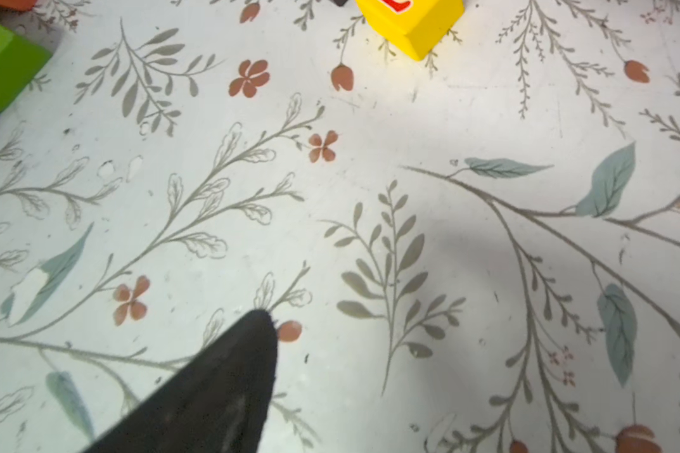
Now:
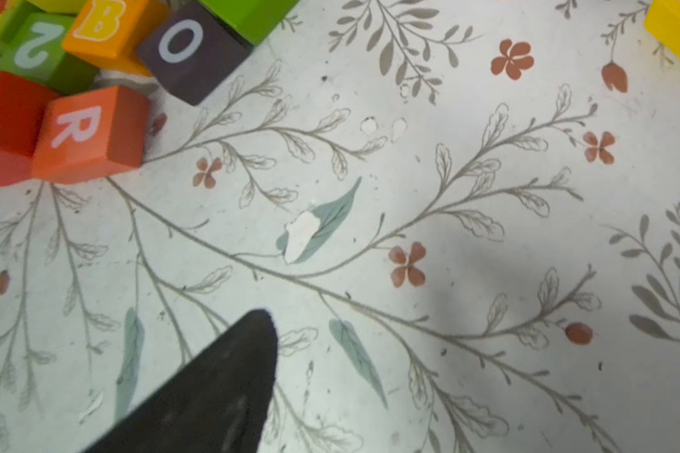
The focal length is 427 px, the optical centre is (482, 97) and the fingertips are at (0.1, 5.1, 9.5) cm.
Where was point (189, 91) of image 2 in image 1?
out of view
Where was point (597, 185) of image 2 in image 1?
[318, 183]
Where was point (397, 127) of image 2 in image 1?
[134, 165]
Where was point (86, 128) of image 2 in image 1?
out of view
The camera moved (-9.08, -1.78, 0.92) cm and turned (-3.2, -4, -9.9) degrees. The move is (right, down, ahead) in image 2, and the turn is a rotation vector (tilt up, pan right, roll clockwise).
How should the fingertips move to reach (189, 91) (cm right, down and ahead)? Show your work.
Match in image 1: out of view, so can't triangulate
Estimated depth ≈ 17.0 cm
Right of the camera = (x - centre x) · depth / focal length = (189 - 482) · 17.0 / 427 = -11.7 cm
Down from the camera = (y - centre y) · depth / focal length = (91 - 97) · 17.0 / 427 = -0.2 cm
Offset = (right, down, depth) - fingertips = (-11.7, -0.2, 17.0) - (0.1, 5.1, 9.5) = (-11.8, -5.3, 7.5) cm
Would the fingertips close on that exact spot? no
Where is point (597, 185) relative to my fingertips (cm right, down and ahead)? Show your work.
Match in image 1: (318, 183)
Lens distortion: small
Without the rotation = (318, 183) rotated by (3.2, 4, 9.9) degrees = (343, 131)
Parallax in x = 343 - 597 = -254 px
Pixels from centre = 343 - 482 = -139 px
Depth = (focal length · move right - pixels from centre · move ahead) / parallax = (427 · (-9.08) - (-139) · 0.92) / (-254) = (-3877.16 - (-127.88)) / (-254) = -3749.28 / (-254) = 14.8 cm
Right of the camera ≈ 4.0 cm
Down from the camera ≈ 2.8 cm
Offset = (right, down, depth) - fingertips = (4.0, 2.8, 14.8) - (0.1, 5.1, 9.5) = (3.9, -2.3, 5.3) cm
Would the fingertips close on that exact spot? no
